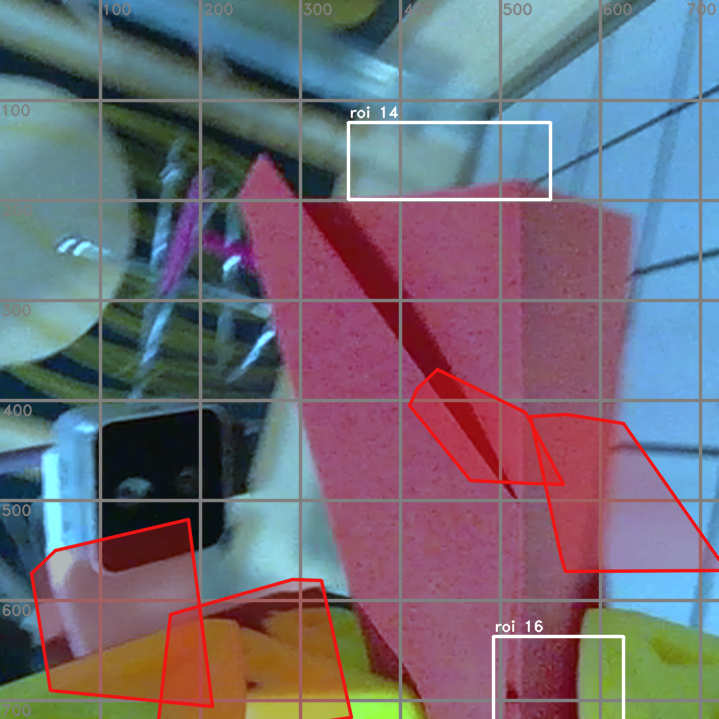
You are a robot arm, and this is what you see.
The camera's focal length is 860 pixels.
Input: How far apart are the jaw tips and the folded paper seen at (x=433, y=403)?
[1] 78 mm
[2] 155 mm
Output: [1] 78 mm
